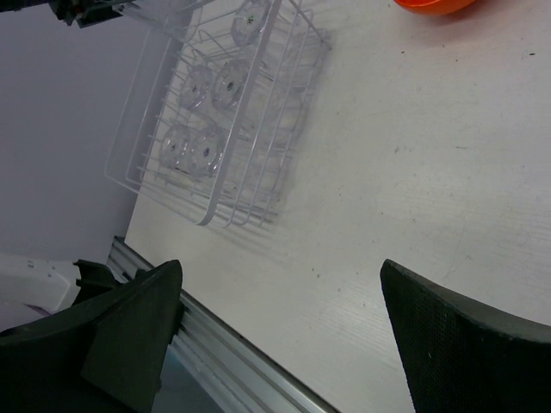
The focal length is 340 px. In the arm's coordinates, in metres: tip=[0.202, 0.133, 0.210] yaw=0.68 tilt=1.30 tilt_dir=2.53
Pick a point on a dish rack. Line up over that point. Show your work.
Dish rack: pixel (239, 118)
Going straight down, the gripper lands at: (449, 283)
Offset right in the picture ≈ -0.149 m
Offset up in the picture ≈ 0.176 m
Picture right, in the arm's axes = (cos(yaw), sin(yaw)) = (cos(0.68), sin(0.68)) = (0.778, 0.629)
Picture up, in the arm's axes = (-sin(yaw), cos(yaw)) = (-0.629, 0.778)
Move = offset right × picture right + offset up × picture up = -0.149 × (0.778, 0.629) + 0.176 × (-0.629, 0.778) = (-0.227, 0.043) m
Goal = tip + move = (0.202, 0.133) + (-0.227, 0.043) = (-0.025, 0.176) m
Length of the move = √((-0.227)² + 0.043²) = 0.231 m
Already lined up (within 0.02 m)? 0.231 ≥ 0.02, so no
